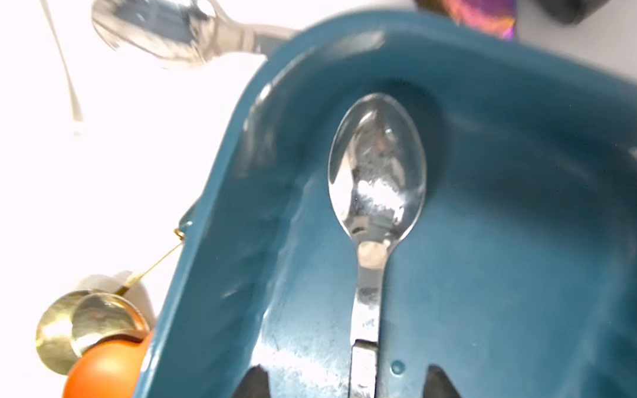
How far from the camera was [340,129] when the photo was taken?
16.2 centimetres

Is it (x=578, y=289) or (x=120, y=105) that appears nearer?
(x=578, y=289)

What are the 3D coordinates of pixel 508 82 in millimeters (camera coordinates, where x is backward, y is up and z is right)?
(-123, 35, 61)

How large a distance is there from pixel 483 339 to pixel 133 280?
170mm

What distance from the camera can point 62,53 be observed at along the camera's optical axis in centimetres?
21.3

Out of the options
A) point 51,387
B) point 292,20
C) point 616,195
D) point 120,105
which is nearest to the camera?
point 616,195

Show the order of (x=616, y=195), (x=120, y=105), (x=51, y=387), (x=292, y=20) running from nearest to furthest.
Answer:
(x=616, y=195) < (x=292, y=20) < (x=120, y=105) < (x=51, y=387)

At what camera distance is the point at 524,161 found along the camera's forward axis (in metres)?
0.164

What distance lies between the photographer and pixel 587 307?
0.162 m

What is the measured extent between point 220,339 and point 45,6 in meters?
0.190

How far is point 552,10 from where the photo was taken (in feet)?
0.504

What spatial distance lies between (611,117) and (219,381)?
0.601ft

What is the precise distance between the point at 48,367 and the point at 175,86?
147 mm

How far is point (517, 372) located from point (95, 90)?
0.780 feet

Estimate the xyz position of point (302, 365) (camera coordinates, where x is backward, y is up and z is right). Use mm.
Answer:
(-191, -71, -7)

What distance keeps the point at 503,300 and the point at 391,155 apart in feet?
0.250

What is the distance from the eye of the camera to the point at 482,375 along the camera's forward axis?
6.83 inches

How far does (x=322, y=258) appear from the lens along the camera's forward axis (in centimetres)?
18.5

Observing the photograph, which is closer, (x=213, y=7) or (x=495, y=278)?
(x=495, y=278)

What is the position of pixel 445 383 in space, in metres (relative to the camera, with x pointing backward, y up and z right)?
(-0.089, -0.037, 0.028)

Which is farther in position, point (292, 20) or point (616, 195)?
point (292, 20)

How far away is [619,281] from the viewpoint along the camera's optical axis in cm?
15.8

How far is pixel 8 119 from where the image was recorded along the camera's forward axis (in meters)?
0.223
